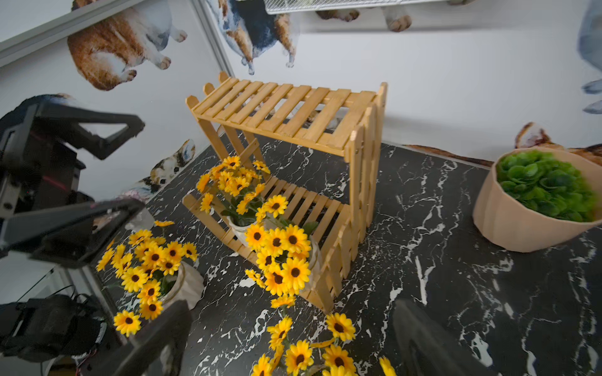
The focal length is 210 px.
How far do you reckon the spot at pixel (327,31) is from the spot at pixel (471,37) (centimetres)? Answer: Around 29.4 cm
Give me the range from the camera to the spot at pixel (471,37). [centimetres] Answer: Around 37.8 cm
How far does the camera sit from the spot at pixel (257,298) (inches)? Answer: Around 16.8 in
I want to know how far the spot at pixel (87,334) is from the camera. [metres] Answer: Around 0.426 m
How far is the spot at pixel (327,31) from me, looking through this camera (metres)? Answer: Around 0.517 m
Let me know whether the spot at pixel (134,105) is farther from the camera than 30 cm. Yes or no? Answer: Yes
